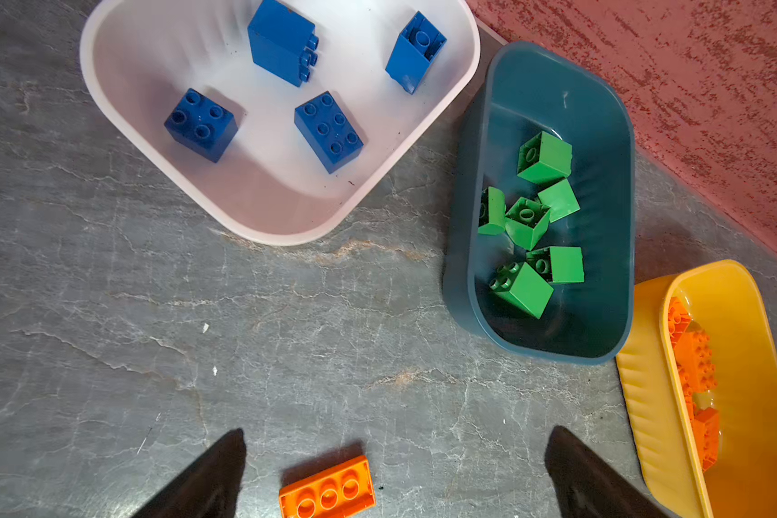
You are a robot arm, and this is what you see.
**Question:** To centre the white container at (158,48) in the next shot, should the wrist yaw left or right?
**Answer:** left

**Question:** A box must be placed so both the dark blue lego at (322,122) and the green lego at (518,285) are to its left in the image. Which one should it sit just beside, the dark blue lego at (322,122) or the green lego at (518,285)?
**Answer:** the green lego

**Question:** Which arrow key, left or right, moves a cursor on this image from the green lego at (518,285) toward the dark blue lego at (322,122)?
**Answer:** left

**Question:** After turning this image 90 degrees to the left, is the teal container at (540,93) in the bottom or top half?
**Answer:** top

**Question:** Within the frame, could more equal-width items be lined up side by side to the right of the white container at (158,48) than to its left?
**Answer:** yes

